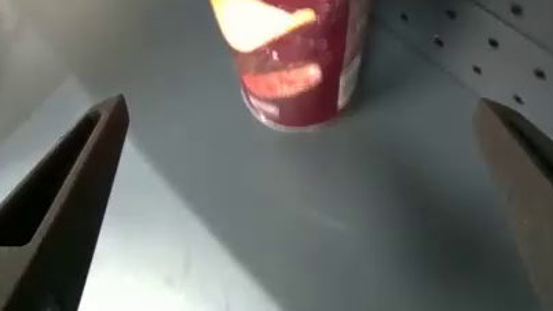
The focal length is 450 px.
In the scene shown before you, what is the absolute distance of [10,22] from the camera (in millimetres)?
296

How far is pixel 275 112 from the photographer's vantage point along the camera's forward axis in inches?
9.25

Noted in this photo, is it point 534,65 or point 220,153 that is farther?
point 220,153

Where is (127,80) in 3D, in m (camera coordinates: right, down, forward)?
(-0.092, -0.046, 0.272)

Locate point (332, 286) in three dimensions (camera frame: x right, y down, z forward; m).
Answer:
(0.027, 0.064, 0.224)

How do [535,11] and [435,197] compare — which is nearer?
[535,11]

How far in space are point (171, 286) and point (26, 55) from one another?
0.588 ft

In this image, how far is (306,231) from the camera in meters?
0.234

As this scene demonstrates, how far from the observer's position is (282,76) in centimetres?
19.8

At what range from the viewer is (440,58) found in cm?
24.5

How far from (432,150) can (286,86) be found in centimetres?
8.9

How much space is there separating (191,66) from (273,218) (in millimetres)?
106

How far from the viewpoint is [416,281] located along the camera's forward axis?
22.0cm

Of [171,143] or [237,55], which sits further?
[171,143]

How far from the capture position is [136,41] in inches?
11.06

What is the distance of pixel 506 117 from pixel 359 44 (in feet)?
0.325

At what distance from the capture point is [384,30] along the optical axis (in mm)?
264

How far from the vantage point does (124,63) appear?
0.906 ft

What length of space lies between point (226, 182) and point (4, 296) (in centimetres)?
17.9

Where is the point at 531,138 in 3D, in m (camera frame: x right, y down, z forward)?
(0.058, -0.004, 0.102)

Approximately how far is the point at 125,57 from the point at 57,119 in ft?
0.182
